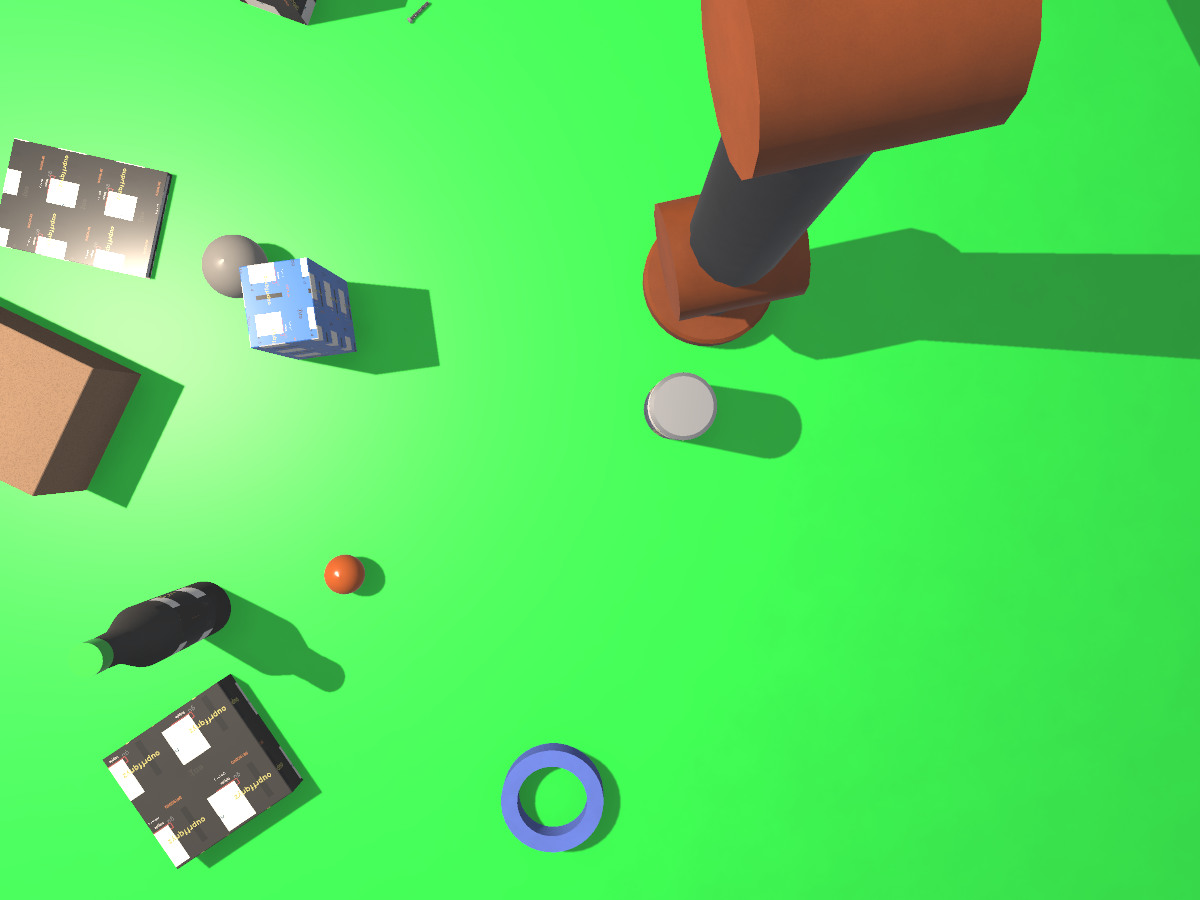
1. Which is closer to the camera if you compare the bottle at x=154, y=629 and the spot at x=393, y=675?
the bottle at x=154, y=629
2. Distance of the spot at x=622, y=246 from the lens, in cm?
about 99.5 cm
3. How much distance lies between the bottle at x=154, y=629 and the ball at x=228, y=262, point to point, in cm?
about 37.1 cm
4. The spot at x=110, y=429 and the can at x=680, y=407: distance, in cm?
about 62.2 cm
